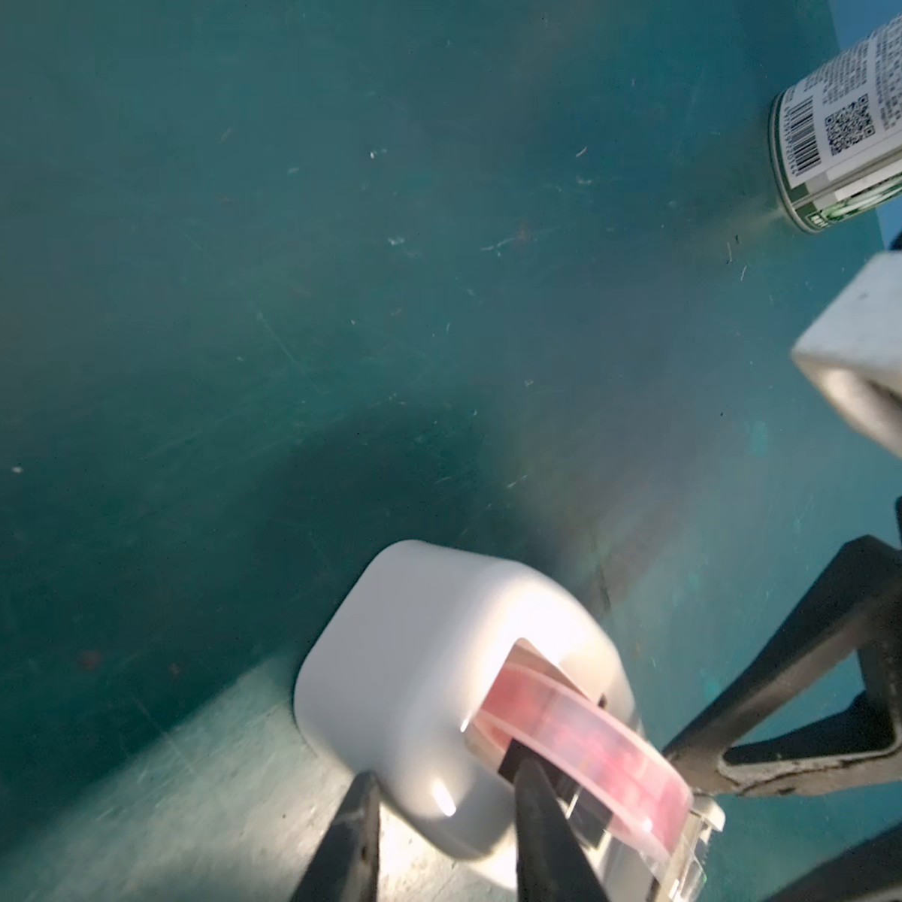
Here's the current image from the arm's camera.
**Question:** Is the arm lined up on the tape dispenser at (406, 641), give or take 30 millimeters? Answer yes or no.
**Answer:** yes

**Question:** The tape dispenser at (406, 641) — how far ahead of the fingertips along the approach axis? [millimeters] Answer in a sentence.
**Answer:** Counting only the direction the gripper points, the tape dispenser at (406, 641) is ahead of the jaw tips by 14 millimeters.

